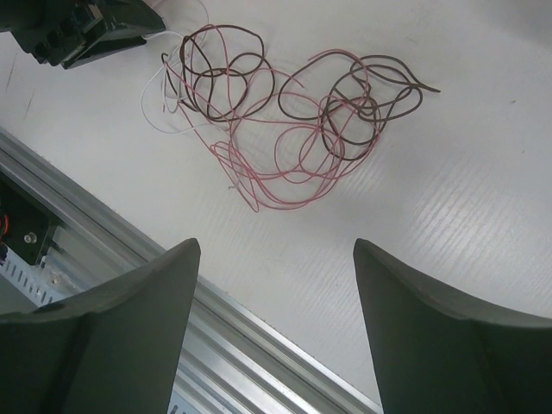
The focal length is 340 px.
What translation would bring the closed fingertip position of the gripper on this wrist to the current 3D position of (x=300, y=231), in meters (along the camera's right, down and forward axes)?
(0.022, 0.000, 0.144)

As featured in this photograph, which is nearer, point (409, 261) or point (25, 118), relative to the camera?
point (409, 261)

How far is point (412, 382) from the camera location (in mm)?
86

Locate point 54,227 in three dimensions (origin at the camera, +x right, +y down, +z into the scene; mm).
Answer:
(-255, 18, 383)

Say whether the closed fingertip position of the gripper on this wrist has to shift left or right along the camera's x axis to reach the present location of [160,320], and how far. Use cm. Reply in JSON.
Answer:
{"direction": "left", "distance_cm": 3.5}

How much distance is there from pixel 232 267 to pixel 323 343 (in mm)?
107

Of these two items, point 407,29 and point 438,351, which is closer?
point 438,351

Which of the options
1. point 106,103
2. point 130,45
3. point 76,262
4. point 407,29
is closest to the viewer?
point 407,29

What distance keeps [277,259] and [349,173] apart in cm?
9.8

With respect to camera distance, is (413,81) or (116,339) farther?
(413,81)

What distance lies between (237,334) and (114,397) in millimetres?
259

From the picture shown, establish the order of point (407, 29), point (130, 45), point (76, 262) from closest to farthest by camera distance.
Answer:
point (407, 29)
point (130, 45)
point (76, 262)

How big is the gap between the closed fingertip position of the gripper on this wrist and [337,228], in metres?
0.144

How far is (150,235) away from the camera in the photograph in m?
0.345

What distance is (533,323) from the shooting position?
0.199 feet

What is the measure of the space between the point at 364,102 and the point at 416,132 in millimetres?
47

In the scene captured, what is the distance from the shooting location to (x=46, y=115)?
1.228ft

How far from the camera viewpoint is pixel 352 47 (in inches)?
10.47

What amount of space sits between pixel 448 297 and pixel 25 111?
1.540 ft

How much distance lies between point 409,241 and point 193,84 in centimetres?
23.5

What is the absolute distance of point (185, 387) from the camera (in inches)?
13.65

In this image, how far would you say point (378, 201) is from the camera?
0.889 ft

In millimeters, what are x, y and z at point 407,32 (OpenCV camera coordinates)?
(99, -136, 253)

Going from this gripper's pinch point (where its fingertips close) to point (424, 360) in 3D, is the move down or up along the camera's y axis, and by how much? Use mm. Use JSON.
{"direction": "down", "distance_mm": 18}

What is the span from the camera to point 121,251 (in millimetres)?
358

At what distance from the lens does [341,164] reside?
0.277m

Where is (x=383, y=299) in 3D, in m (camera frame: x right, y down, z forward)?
(0.035, 0.029, 0.110)
